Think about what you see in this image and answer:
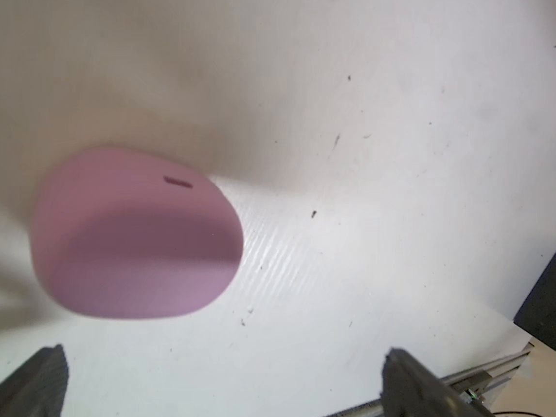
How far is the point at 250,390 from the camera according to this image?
191 mm

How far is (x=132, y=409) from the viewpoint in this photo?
141 mm

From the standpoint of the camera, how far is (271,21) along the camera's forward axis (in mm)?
95

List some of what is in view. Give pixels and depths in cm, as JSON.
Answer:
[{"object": "pink bluetooth headset case", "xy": [134, 238], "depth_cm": 7.6}]

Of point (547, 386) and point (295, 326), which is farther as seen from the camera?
point (547, 386)

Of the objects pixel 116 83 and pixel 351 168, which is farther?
pixel 351 168

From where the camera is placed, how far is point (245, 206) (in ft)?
0.410

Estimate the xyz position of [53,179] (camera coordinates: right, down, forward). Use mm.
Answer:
(-60, -7, 78)

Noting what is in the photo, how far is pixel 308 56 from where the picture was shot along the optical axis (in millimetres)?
109

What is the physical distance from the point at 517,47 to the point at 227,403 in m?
0.232

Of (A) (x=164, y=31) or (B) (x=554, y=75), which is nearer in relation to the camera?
(A) (x=164, y=31)

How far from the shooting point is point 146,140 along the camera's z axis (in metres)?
0.088

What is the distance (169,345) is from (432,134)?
157 millimetres

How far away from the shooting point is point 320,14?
10.4 cm

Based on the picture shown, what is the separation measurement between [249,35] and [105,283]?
0.249 feet

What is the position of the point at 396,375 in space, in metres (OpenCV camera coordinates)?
(0.030, 0.041, 0.097)

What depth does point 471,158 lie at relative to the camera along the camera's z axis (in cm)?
21.4

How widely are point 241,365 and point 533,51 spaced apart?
0.222 metres
